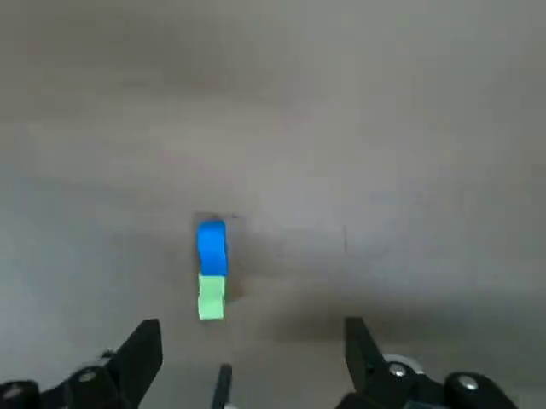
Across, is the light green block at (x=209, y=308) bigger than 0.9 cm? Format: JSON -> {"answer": true}
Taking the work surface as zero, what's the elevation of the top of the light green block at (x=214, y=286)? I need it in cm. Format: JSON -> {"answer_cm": 2.1}
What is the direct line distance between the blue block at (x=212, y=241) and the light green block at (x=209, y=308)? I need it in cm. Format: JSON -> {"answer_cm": 5.8}
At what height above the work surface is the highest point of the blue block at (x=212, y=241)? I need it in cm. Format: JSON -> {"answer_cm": 2.4}
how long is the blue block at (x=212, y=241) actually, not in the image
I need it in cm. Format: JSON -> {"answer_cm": 4.4}
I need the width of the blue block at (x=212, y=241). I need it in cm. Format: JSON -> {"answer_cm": 2.2}
